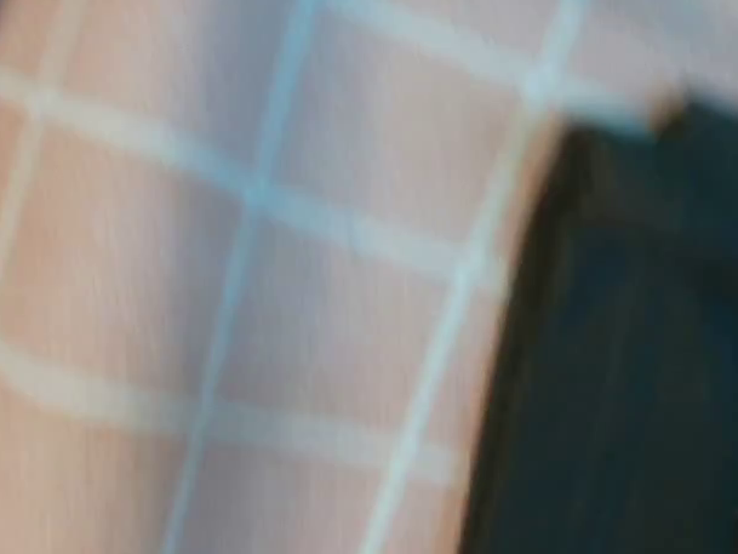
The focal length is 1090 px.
**What's the camera's distance to the surface at 124,310 in centimetres? Just the number.**
18.3

**Need depth of the surface at 732,292 from the camera. In centimetres, please. Just the number.**
21.6

**What's the straight distance from the surface at 124,310 over to the surface at 732,292 in centimetres? Just the number.**
11.7

**Need depth of the surface at 567,333 from the camera. In centimetres, please. Just the number.**
21.0

